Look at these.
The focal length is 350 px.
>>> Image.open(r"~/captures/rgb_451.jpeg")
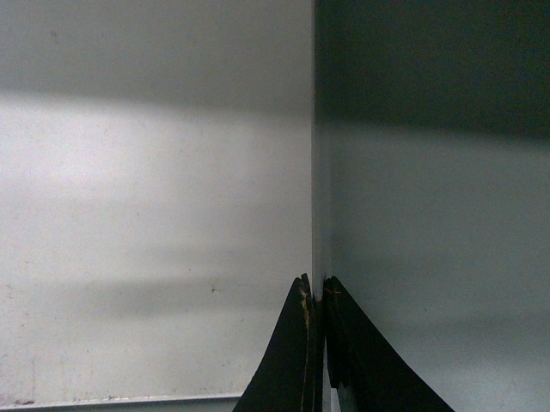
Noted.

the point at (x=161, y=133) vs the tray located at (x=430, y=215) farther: the point at (x=161, y=133)
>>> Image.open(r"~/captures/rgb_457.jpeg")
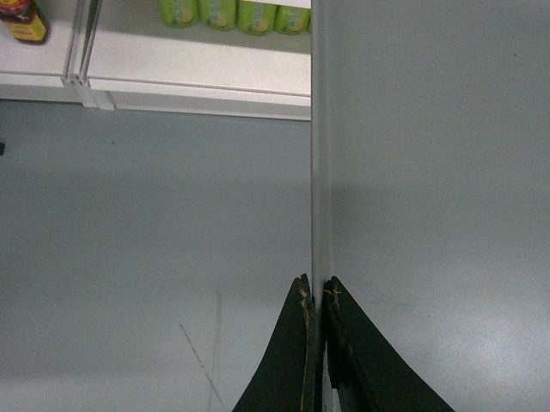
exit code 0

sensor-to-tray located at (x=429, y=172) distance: 12.5 centimeters
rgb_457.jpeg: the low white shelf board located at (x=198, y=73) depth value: 90.2 centimeters
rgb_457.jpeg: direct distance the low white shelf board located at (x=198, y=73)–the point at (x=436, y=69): 87.0 centimeters
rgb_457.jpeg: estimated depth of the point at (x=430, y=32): 14.1 centimeters
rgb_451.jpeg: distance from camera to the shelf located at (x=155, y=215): 16.3 centimeters
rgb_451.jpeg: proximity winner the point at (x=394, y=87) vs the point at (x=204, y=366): the point at (x=394, y=87)
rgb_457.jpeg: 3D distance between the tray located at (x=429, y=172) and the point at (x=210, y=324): 80.1 centimeters
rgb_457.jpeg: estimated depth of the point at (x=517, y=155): 13.4 centimeters
